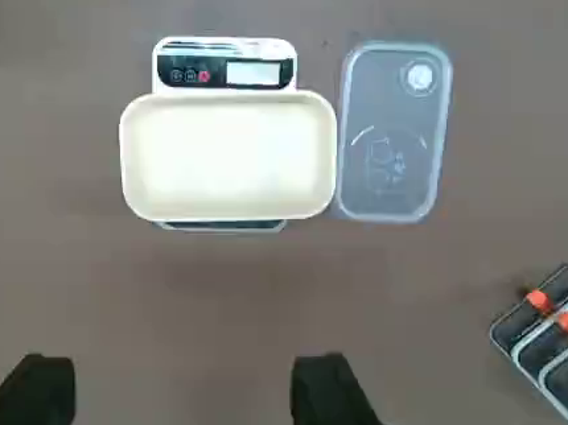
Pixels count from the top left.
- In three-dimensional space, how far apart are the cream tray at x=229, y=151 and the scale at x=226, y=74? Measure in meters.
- 0.080 m
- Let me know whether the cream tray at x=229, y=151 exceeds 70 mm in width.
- Yes
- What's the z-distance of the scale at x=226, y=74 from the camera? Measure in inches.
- 20.8 in
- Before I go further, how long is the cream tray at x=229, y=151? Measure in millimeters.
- 199 mm
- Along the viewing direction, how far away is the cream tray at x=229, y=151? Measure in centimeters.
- 51.9 cm
